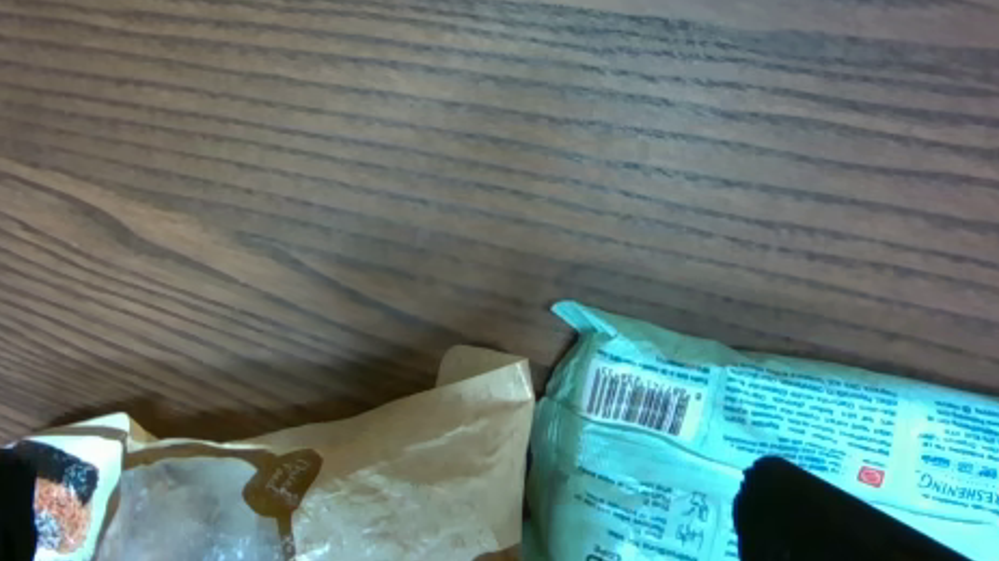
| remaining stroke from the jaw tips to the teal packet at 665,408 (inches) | 2.9 |
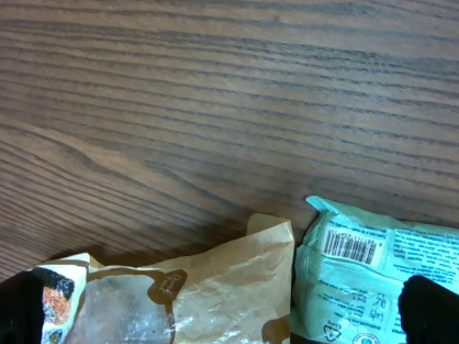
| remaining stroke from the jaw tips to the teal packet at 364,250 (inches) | 2.9 |
